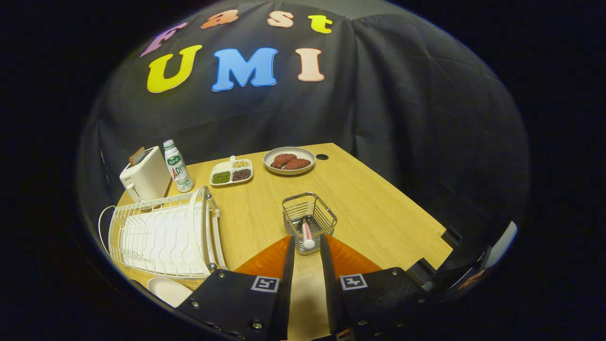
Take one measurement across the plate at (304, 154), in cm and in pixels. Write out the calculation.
True size ≈ 19.7 cm
Edges: (263, 161), (314, 161)
Size in the image = 314 − 263 = 51 px
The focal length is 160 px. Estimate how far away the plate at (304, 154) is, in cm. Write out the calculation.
Distance = focal length × true size ÷ size in the image = 160 × 19.7 ÷ 51 = 61.8 cm
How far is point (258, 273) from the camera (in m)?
0.076
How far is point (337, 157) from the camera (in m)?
0.657
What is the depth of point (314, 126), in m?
0.913
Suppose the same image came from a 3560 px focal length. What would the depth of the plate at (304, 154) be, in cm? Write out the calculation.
Distance = focal length × true size ÷ size in the image = 3560 × 19.7 ÷ 51 = 1375.1 cm
